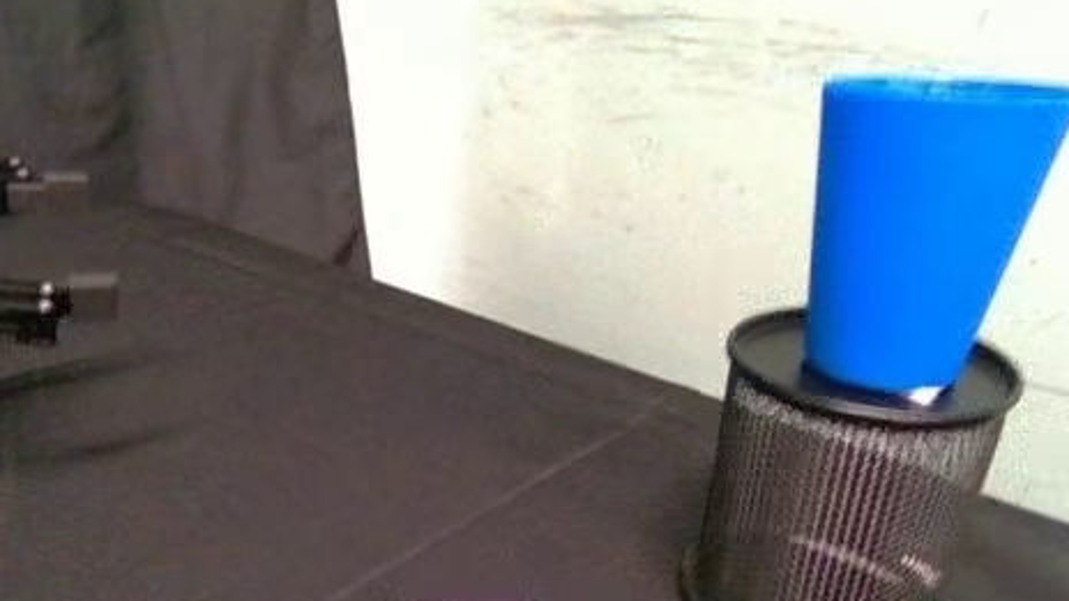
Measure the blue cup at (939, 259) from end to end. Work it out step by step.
True size ~ 9.2 cm
Endpoints: (930, 389), (952, 79)
Apparent size = sqrt((952 - 930)**2 + (389 - 79)**2) = 311 px
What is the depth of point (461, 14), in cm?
87.8
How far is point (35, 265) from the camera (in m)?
0.68
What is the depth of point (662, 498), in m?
0.39
